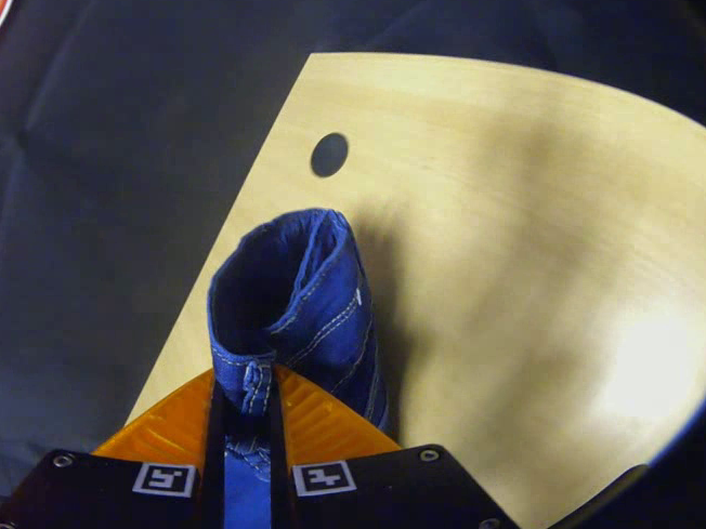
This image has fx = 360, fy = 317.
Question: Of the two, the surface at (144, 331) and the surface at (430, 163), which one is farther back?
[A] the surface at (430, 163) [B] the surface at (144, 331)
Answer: [B]

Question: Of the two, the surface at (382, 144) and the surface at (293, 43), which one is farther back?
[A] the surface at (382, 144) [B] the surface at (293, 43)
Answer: [B]

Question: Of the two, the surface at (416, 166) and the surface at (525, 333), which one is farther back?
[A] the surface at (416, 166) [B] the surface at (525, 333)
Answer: [A]

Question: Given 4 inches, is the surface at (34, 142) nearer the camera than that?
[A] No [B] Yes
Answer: [A]

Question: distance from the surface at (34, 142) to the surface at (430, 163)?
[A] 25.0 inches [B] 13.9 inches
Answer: [B]

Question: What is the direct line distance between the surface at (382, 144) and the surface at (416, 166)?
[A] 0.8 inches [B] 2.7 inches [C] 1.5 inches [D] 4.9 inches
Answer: [C]

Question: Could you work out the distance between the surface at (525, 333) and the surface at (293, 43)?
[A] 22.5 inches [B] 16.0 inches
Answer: [B]

